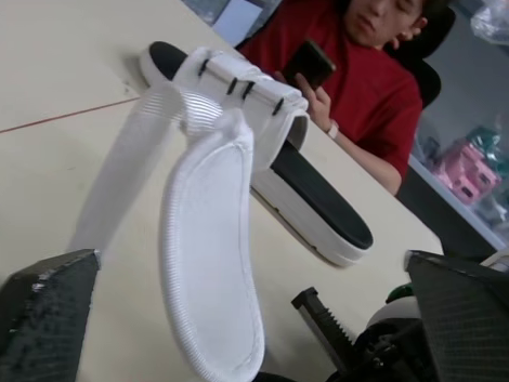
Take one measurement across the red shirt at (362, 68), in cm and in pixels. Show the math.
Real span ≈ 40.3 cm
Endpoints: (281, 5), (420, 114)
Span in pixels = √((420 − 281)² + (114 − 5)²) = 177 px
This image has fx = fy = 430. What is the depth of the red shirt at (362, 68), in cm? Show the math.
Distance from the camera = focal length × real span ÷ span in pixels = 430 × 40.3 ÷ 177 = 97.9 cm
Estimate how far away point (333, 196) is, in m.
0.373
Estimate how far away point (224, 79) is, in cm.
32.4
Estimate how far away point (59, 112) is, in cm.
27.3
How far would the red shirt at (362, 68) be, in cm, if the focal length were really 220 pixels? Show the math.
Distance from the camera = focal length × real span ÷ span in pixels = 220 × 40.3 ÷ 177 = 50.1 cm
